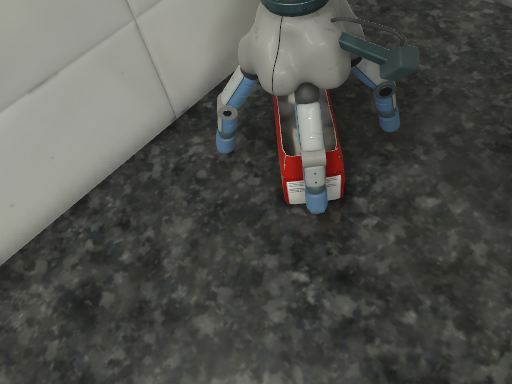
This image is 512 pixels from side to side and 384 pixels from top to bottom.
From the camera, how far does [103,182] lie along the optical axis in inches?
20.43

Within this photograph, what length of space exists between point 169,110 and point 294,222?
226 millimetres

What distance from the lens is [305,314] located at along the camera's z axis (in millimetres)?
394

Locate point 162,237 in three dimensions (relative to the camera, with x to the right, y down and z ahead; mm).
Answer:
(-103, 50, 463)

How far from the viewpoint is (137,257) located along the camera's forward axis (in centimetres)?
45.3

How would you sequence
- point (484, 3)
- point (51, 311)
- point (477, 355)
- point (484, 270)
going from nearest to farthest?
1. point (477, 355)
2. point (484, 270)
3. point (51, 311)
4. point (484, 3)

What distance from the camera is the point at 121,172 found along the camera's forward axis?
524 millimetres

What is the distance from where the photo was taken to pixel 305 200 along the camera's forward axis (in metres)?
0.454

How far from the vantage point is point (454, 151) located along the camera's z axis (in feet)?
1.542

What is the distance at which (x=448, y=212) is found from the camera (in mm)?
430

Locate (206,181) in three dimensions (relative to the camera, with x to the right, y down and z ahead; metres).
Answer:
(-0.058, -0.012, 0.497)

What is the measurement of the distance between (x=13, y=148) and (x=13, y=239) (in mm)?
114

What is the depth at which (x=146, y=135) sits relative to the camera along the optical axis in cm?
53.7

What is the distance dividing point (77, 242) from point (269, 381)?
0.262m

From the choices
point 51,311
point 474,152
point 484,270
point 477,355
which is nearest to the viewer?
point 477,355

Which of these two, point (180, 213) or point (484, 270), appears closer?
point (484, 270)

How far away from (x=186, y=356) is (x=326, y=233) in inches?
7.14

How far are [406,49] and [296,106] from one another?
9.9 cm

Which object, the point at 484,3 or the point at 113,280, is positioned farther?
the point at 484,3

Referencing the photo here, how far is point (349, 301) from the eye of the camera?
0.394 metres

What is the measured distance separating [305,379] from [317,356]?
0.022 m

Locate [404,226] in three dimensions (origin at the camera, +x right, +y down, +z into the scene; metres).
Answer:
(0.151, 0.035, 0.429)

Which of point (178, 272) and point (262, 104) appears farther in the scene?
point (262, 104)
